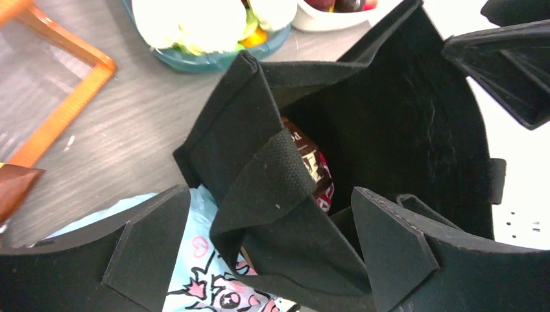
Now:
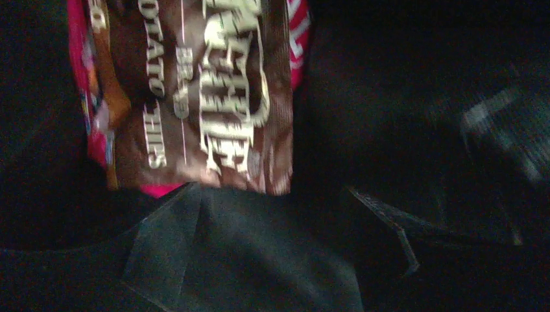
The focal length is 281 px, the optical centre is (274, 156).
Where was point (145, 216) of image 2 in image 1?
on the gripper
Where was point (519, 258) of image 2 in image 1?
on the gripper
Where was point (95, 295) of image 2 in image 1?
on the gripper
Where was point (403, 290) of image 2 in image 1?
on the gripper
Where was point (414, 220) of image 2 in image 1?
on the gripper
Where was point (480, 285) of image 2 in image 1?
on the gripper
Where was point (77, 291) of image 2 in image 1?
on the gripper
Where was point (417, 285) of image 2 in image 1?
on the gripper
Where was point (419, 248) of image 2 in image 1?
on the gripper
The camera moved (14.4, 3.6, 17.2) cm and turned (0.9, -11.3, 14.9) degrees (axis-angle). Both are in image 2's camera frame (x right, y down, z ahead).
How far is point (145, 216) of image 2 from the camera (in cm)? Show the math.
Same point in image 1: it moves with the camera, so can't triangulate
Depth ≈ 9.7 cm
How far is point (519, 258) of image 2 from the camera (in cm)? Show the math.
Same point in image 1: it moves with the camera, so can't triangulate
Depth ≈ 4.5 cm
